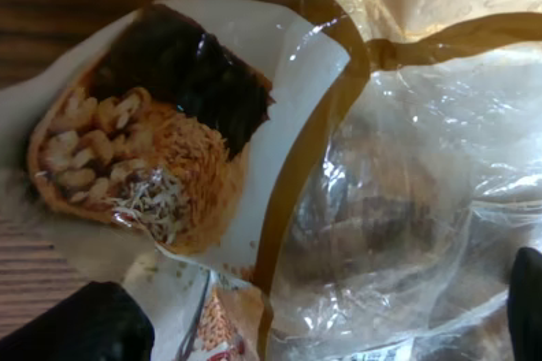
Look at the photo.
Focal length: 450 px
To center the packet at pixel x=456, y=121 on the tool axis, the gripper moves 1.0 in to the right and 1.3 in up.
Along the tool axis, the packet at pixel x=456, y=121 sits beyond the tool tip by 0.3 in.
